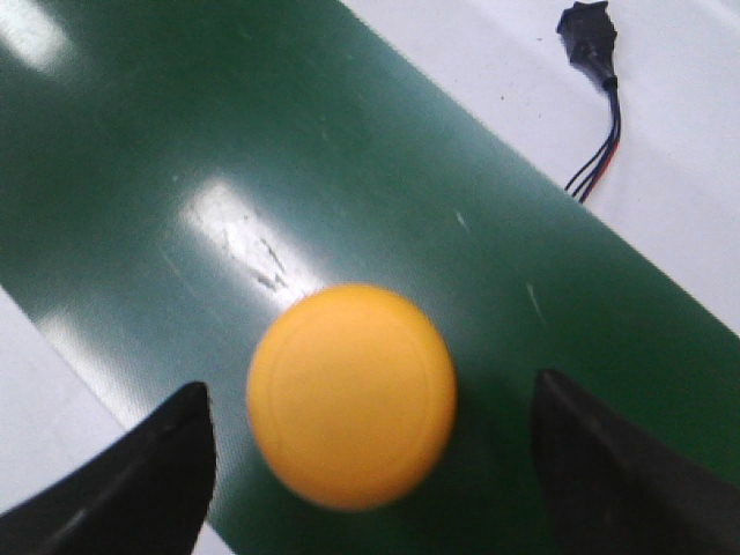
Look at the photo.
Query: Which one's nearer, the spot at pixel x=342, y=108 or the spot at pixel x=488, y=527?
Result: the spot at pixel x=488, y=527
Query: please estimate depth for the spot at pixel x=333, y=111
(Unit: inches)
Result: Its depth is about 7.5 inches.
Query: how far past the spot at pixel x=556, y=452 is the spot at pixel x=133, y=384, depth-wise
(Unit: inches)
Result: 2.9 inches.
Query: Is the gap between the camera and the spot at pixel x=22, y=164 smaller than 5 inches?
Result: no
